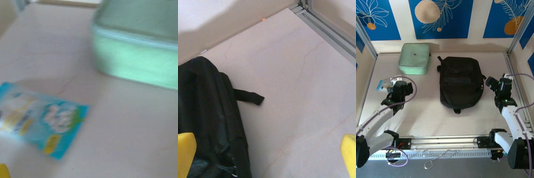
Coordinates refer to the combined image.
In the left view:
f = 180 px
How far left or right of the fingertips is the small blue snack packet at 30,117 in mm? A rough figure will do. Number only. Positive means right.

-105

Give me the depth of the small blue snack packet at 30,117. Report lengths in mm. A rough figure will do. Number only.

278

